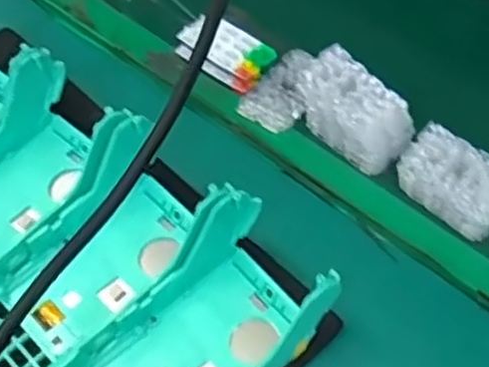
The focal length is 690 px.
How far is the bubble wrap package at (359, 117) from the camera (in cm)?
44.5
